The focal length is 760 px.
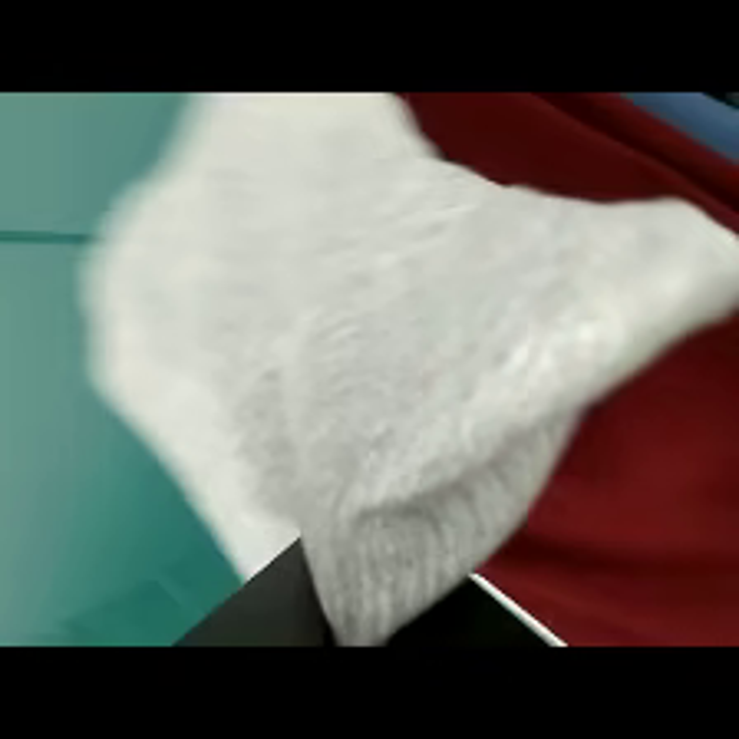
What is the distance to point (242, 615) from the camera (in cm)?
13.7
